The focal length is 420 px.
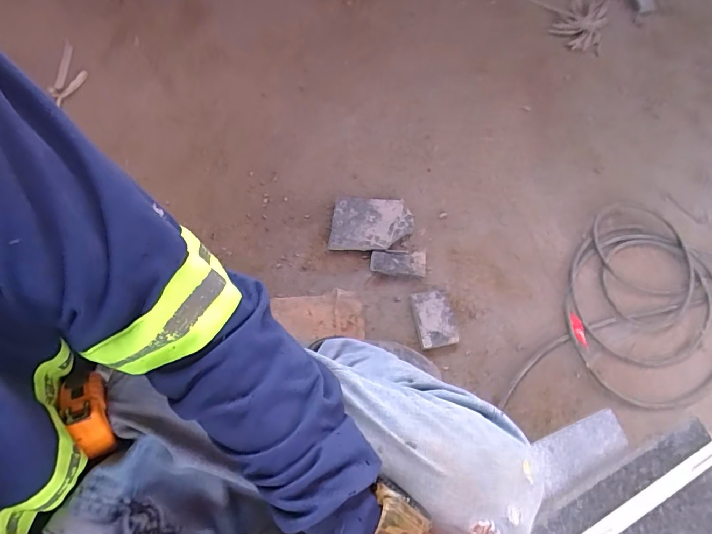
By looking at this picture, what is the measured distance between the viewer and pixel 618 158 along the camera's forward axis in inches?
38.99

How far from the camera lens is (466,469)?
0.32 m

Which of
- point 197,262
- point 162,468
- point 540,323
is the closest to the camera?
point 197,262

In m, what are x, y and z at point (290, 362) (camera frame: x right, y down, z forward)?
(-0.048, 0.069, 0.301)

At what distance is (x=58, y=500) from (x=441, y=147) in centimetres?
89.3

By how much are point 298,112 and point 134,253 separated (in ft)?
2.71

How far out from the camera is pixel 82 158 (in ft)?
0.70

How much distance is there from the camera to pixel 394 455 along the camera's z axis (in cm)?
33.0

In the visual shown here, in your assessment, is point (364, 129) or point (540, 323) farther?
point (364, 129)

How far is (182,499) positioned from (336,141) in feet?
2.58

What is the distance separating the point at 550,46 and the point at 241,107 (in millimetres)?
793

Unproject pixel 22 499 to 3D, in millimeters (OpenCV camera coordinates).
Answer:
(-203, 142, 253)

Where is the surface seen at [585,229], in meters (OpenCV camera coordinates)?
(0.522, -0.085, 0.947)

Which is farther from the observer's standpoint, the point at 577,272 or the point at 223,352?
the point at 577,272

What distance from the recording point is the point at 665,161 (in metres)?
1.00

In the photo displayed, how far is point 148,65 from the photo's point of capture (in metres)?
0.95

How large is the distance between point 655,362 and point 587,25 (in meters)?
0.86

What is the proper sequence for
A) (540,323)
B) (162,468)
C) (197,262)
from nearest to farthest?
1. (197,262)
2. (162,468)
3. (540,323)

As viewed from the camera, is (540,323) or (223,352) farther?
(540,323)

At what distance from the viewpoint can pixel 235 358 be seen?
0.27 meters

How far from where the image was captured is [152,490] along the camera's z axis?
0.33 metres

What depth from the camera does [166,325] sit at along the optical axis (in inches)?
10.15

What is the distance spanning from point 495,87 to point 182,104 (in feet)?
2.47
